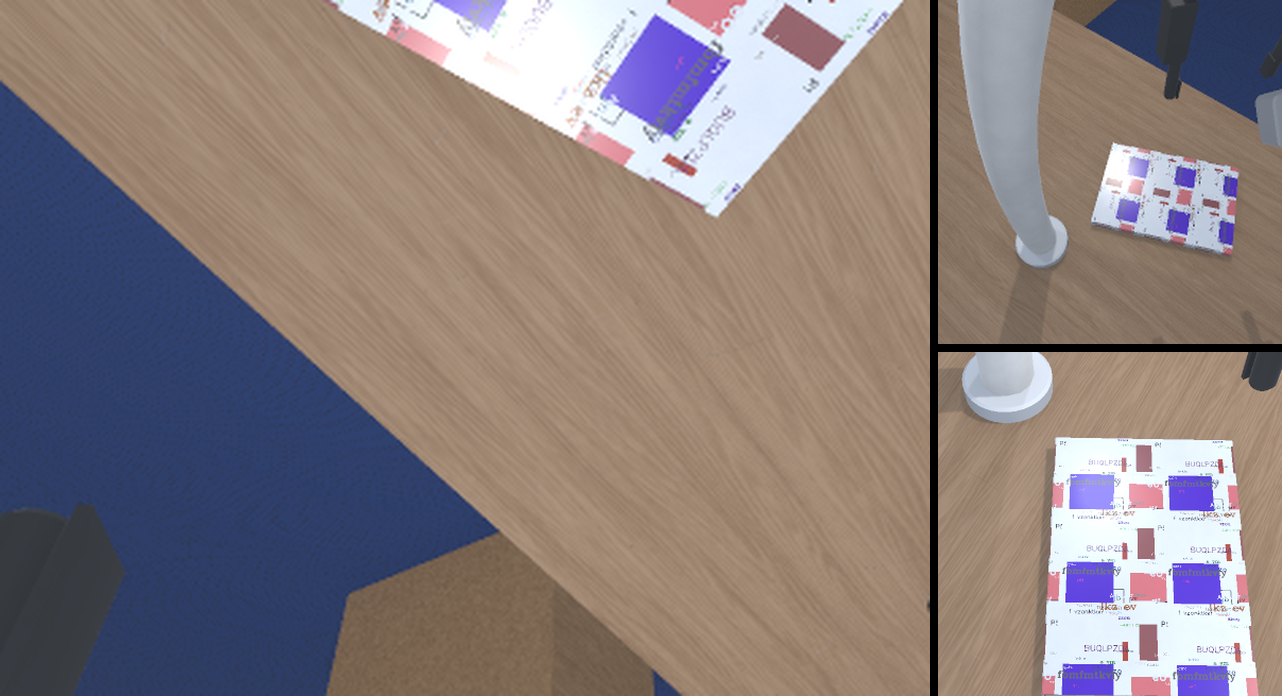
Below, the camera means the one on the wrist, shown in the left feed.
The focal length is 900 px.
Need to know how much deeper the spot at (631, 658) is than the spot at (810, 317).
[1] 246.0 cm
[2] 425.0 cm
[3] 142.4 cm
3

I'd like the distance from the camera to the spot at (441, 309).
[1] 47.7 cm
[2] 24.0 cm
1

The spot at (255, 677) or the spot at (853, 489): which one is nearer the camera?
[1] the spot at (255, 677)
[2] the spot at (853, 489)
2

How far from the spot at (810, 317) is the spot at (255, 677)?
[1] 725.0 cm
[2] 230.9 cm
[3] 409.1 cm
2

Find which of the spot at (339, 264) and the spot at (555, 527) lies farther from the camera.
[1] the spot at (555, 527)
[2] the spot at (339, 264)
1

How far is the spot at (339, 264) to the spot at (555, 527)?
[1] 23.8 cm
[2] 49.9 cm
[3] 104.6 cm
1

